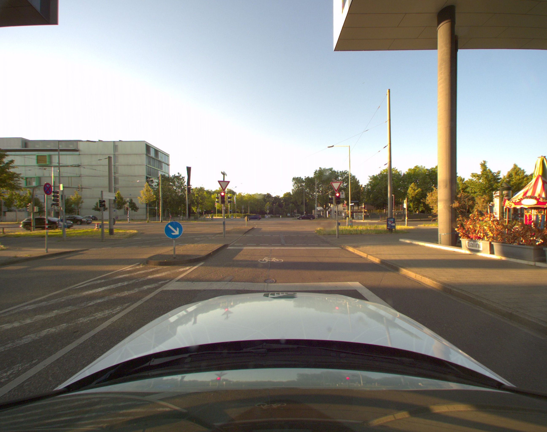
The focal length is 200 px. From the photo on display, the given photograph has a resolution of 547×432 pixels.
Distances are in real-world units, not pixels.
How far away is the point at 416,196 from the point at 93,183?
96.5 meters

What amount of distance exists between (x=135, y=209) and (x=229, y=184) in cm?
6390

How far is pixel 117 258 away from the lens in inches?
310

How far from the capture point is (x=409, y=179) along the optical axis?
208ft

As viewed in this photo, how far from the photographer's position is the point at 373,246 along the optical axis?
9327mm

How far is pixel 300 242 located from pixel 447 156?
8161 mm

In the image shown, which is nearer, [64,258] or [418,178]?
[64,258]

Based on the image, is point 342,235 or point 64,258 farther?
point 342,235

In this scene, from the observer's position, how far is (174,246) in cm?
1085

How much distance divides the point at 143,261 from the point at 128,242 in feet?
27.1

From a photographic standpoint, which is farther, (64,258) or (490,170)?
(490,170)

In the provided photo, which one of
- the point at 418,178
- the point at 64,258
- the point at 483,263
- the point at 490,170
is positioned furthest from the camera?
the point at 418,178

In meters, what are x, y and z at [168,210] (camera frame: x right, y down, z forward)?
(-38.05, -1.54, 71.61)

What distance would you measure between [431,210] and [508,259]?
4737 mm

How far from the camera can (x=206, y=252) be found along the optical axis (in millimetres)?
7933

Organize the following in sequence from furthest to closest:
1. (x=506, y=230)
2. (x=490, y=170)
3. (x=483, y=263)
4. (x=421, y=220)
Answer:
1. (x=421, y=220)
2. (x=490, y=170)
3. (x=506, y=230)
4. (x=483, y=263)

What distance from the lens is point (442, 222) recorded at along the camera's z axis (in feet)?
30.8

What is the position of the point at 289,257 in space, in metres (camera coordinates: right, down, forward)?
(0.46, 1.58, 7.63)

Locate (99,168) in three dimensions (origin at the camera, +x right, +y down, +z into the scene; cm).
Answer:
(-5968, -1529, 6862)

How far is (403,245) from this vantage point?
948 cm

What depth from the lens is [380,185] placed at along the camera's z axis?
6556 cm

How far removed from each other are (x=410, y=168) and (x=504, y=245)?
71172 millimetres

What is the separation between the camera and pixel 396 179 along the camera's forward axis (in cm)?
6338
